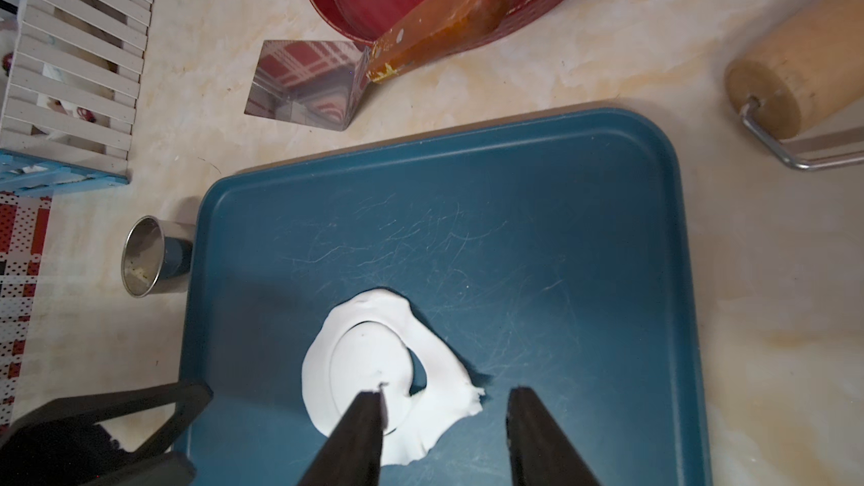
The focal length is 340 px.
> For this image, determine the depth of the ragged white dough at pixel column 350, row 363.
about 22.4 cm
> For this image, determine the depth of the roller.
about 12.7 cm
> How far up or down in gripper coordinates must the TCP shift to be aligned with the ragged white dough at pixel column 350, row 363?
down: 9.0 cm
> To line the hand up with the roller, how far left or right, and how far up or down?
right: 13.9 cm, up: 7.5 cm
